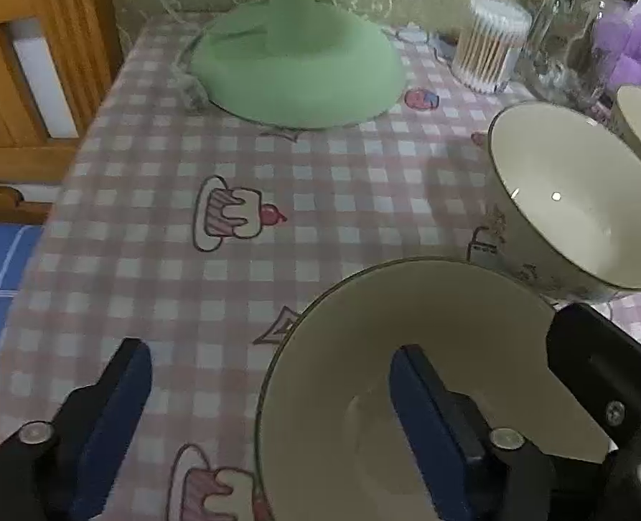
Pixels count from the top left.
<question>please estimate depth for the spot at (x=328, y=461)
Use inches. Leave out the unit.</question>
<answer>5.4</answer>
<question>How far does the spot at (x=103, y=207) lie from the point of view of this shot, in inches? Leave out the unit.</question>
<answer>9.4</answer>
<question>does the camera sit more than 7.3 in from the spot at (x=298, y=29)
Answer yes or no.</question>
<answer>Yes</answer>
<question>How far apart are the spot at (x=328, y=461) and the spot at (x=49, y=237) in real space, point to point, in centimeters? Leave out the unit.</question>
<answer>19.8</answer>
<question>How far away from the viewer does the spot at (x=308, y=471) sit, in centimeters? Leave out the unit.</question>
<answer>12.6</answer>
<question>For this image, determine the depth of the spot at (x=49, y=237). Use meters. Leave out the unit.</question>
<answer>0.222</answer>
